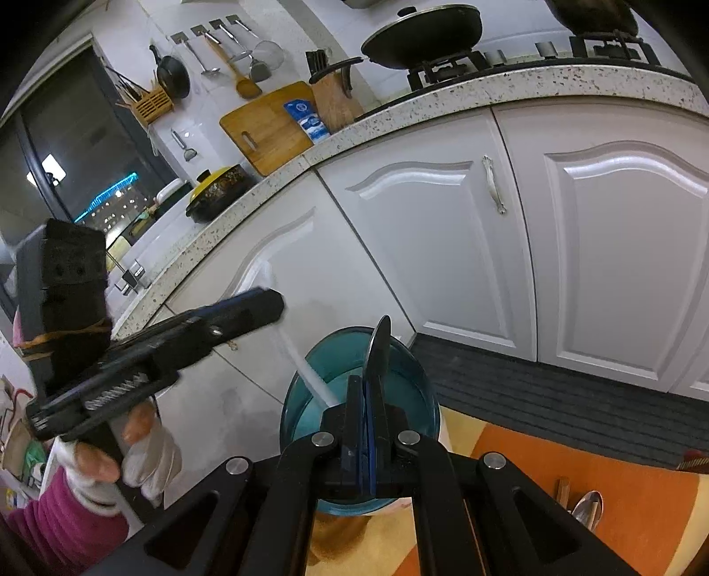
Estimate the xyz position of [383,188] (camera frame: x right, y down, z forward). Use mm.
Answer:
(57, -268, 534)

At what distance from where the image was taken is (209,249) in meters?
0.46

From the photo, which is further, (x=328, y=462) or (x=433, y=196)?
(x=433, y=196)

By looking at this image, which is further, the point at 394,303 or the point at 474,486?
the point at 394,303

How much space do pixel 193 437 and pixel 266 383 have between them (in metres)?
0.23

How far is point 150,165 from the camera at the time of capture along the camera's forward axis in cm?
76.9

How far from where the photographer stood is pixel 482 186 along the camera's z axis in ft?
1.28

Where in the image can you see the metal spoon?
(380, 355)

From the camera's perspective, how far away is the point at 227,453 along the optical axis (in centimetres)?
56.5

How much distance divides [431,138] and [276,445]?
2.580 feet

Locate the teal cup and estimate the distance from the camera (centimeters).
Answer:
(342, 361), 20.4 centimeters

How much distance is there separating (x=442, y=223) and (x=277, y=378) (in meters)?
0.52

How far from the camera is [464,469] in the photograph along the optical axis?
0.07 metres

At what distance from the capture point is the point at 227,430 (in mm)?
561

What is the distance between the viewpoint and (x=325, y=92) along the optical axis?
0.69 m

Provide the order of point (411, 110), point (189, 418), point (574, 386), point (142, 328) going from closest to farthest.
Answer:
point (411, 110) < point (142, 328) < point (189, 418) < point (574, 386)

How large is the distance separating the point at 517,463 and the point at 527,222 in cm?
38.3

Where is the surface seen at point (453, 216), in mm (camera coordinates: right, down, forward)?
(188, -190, 482)

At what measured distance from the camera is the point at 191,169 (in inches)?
32.11
